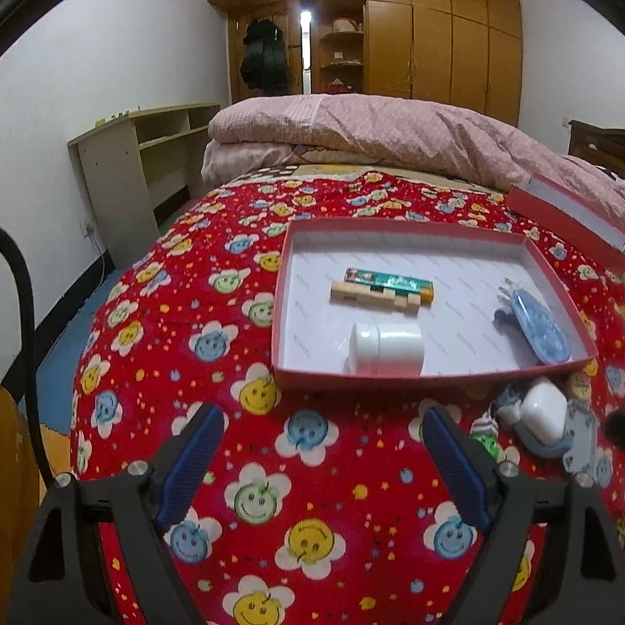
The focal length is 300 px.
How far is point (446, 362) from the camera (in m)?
0.210
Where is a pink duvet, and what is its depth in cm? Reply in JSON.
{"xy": [382, 130], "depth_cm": 64.4}
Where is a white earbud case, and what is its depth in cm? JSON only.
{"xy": [543, 413], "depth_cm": 15.3}
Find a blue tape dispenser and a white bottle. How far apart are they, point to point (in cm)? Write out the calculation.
Blue tape dispenser: pixel (541, 331), depth ≈ 19.4 cm
White bottle: pixel (389, 347), depth ≈ 17.2 cm
Gap in the image plane ≈ 14.2 cm
Depth gap = 19.4 - 17.2 = 2.2 cm
Total distance = √(gap in the image plane² + depth gap²) = √(14.2² + 2.2²) = 14.4 cm
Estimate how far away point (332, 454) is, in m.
0.172
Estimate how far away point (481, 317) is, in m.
0.237
